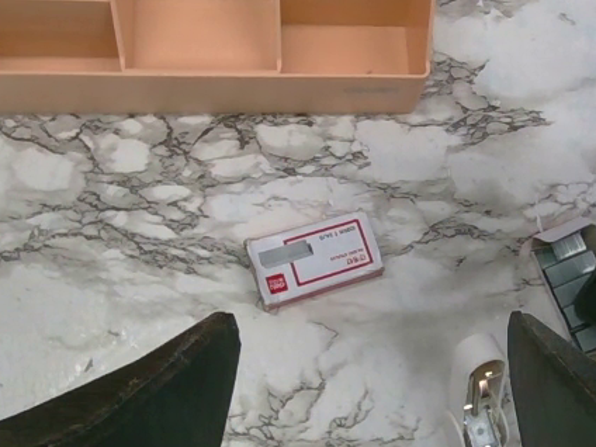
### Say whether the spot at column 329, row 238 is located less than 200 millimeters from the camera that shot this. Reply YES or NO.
NO

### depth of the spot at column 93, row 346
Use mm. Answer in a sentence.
It's roughly 332 millimeters from the lens.

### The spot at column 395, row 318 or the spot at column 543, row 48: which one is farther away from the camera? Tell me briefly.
The spot at column 543, row 48, by depth.

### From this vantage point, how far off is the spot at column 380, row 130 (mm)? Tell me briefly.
About 371 millimeters from the camera.

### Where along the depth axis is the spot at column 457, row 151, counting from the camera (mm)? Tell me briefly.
Close to 368 millimeters.

